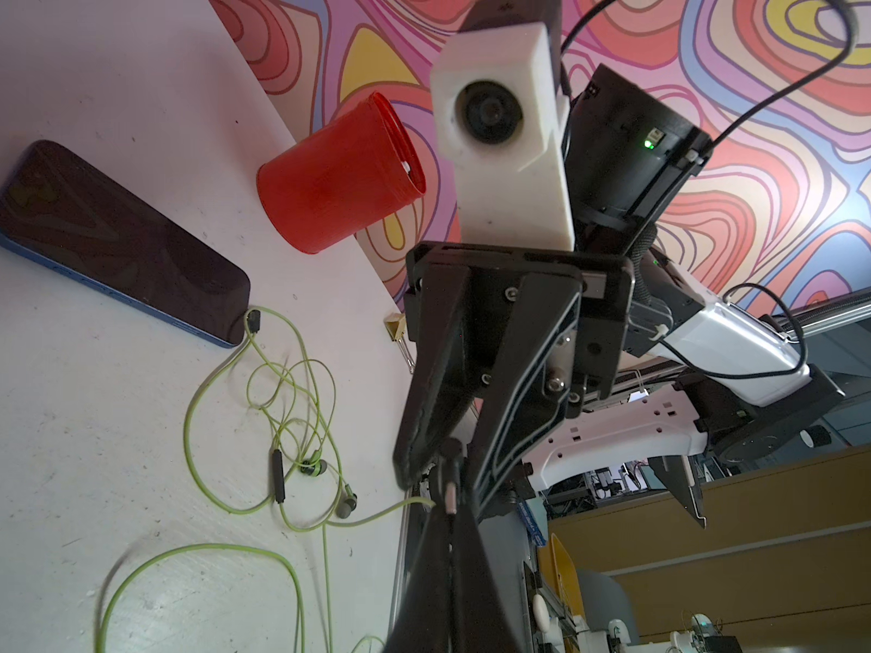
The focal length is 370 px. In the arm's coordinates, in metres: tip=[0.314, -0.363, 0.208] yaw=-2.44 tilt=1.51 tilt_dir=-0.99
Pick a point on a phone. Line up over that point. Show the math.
Phone: at (65, 216)
Spot straight below the gripper: (12, 649)
Gap right in the picture ≈ -0.119 m, ignoring height (the point only appears right of the landing spot because of the viewpoint)
Gap up in the picture ≈ 0.154 m
Picture right, in the arm's axes = (cos(yaw), sin(yaw)) = (cos(-2.44), sin(-2.44)) = (-0.764, -0.645)
Picture up, in the arm's axes = (-sin(yaw), cos(yaw)) = (0.645, -0.764)
Move = gap right × picture right + gap up × picture up = -0.119 × (-0.764, -0.645) + 0.154 × (0.645, -0.764) = (0.190, -0.041) m
Goal = tip + move = (0.314, -0.363) + (0.190, -0.041) = (0.504, -0.404) m
Distance to move = √(0.190² + (-0.041)²) = 0.194 m
Lined up already (within 0.02 m)? 0.194 ≥ 0.02, so no
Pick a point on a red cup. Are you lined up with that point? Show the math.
Red cup: at (341, 180)
Spot straight below the gripper: (12, 649)
Gap right in the picture ≈ -0.043 m, ignoring height (the point only appears right of the landing spot because of the viewpoint)
Gap up in the picture ≈ 0.329 m
Picture right, in the arm's axes = (cos(yaw), sin(yaw)) = (cos(-2.44), sin(-2.44)) = (-0.764, -0.645)
Picture up, in the arm's axes = (-sin(yaw), cos(yaw)) = (0.645, -0.764)
Move = gap right × picture right + gap up × picture up = -0.043 × (-0.764, -0.645) + 0.329 × (0.645, -0.764) = (0.245, -0.224) m
Goal = tip + move = (0.314, -0.363) + (0.245, -0.224) = (0.559, -0.587) m
Distance to move = √(0.245² + (-0.224)²) = 0.332 m
Lined up (within 0.02 m)? 0.332 ≥ 0.02, so no
